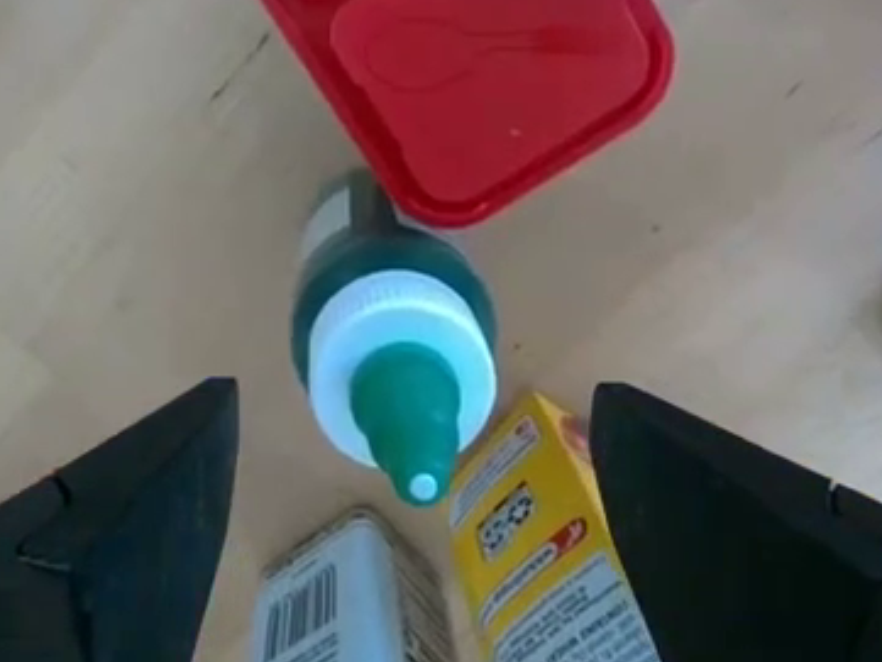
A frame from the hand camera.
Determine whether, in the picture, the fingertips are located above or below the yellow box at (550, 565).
above
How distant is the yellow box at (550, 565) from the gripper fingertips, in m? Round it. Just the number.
0.08
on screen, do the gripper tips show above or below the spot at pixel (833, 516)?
above
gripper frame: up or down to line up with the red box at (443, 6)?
up
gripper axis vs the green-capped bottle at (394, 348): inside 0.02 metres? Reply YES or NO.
YES
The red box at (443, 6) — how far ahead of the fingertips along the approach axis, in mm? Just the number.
20
